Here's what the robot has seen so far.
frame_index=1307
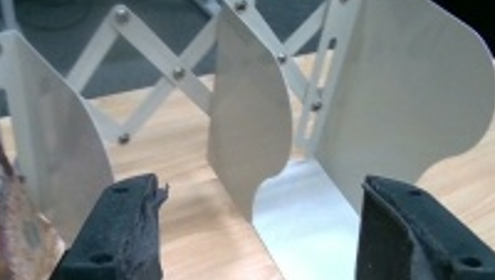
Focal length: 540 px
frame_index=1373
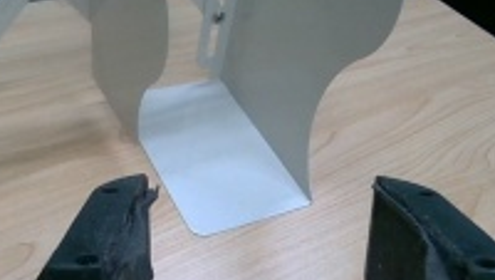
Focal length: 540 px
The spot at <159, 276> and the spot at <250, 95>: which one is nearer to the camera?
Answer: Between the spot at <159, 276> and the spot at <250, 95>, the one closer to the camera is the spot at <159, 276>.
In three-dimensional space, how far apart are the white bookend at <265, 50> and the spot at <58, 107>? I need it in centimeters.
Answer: The distance from the white bookend at <265, 50> to the spot at <58, 107> is 14.6cm.
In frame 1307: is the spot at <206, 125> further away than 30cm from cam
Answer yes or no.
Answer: Yes
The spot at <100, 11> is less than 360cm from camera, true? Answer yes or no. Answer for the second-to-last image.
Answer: Yes
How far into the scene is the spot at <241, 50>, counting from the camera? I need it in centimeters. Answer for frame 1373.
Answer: The camera is separated from the spot at <241, 50> by 38.8cm.
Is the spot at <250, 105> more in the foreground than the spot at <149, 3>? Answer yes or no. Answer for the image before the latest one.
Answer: Yes
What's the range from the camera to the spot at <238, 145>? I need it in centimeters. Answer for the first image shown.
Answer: The spot at <238, 145> sits 36.1cm from the camera.
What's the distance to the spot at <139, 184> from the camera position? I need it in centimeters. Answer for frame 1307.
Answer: The distance between the lens and the spot at <139, 184> is 9.6cm.
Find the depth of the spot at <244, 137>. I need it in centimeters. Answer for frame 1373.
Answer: The spot at <244, 137> lies at roughly 38.0cm from the camera.
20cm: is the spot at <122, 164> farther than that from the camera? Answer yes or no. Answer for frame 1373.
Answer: Yes
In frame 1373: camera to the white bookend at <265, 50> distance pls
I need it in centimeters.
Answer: The range from the camera to the white bookend at <265, 50> is 36.2cm.
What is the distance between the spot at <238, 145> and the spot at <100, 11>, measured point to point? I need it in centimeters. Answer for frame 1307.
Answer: As the crow flies, the spot at <238, 145> to the spot at <100, 11> is 168.7cm.
